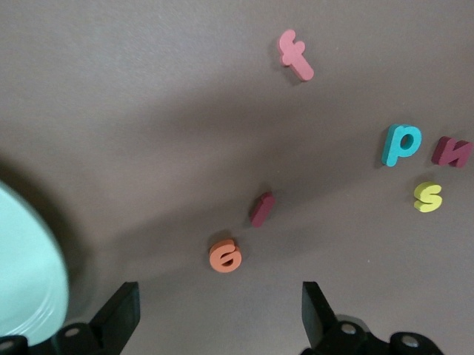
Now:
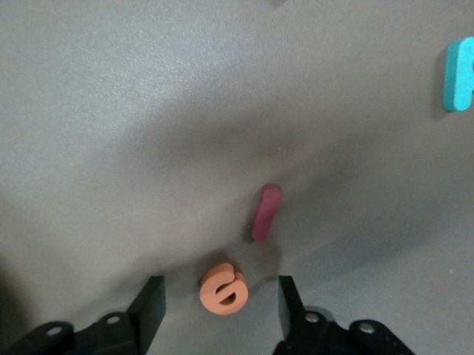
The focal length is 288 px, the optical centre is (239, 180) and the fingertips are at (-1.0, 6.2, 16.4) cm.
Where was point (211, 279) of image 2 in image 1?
[218, 249]
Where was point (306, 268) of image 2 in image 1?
[280, 249]
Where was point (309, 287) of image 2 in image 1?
[280, 261]
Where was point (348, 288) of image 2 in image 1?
[304, 264]
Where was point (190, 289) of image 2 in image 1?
[202, 253]
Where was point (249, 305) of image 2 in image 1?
[240, 268]
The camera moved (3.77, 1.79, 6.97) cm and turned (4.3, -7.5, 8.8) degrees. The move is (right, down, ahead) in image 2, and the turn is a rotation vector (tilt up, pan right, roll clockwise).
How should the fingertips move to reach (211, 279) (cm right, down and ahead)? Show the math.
Match in image 1: (218, 249)
Lens distortion: small
Corrected for the turn = (218, 249) rotated by (-4.3, 7.5, -8.8) degrees = (268, 272)
Shift in x = 268 − 211 = 57 px
Pixels from centre = 268 − 239 = 29 px
Depth = (focal length × move right − pixels from centre × move ahead) ÷ shift = (288 × 3.77 − 29 × 6.97) ÷ 57 = (1085.76 − 202.13) ÷ 57 = 883.63 ÷ 57 = 15.5 cm
Right of the camera = (x − centre x) × depth ÷ focal length = (211 − 239) × 15.5 ÷ 288 = -1.5 cm
Down from the camera = (y − centre y) × depth ÷ focal length = (279 − 180) × 15.5 ÷ 288 = 5.3 cm
Offset = (right, down, depth) − fingertips = (-1.5, 5.3, 15.5) − (-1.0, 6.2, 16.4) = (-0.5, -0.9, -0.9) cm
If I closed now, would that point be between the fingertips? yes
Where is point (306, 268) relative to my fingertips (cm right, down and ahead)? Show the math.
Match in image 1: (280, 249)
Lens distortion: small
Corrected for the turn = (280, 249) rotated by (-4.3, 7.5, -8.8) degrees = (333, 264)
Shift in x = 333 − 306 = 27 px
Pixels from centre = 333 − 239 = 94 px
Depth = (focal length × move right − pixels from centre × move ahead) ÷ shift = (288 × 3.77 − 94 × 6.97) ÷ 27 = (1085.76 − 655.18) ÷ 27 = 430.58 ÷ 27 = 15.9 cm
Right of the camera = (x − centre x) × depth ÷ focal length = (306 − 239) × 15.9 ÷ 288 = 3.7 cm
Down from the camera = (y − centre y) × depth ÷ focal length = (268 − 180) × 15.9 ÷ 288 = 4.9 cm
Offset = (right, down, depth) − fingertips = (3.7, 4.9, 15.9) − (-1.0, 6.2, 16.4) = (4.7, -1.3, -0.5) cm
If I closed now, would that point be between the fingertips? maybe
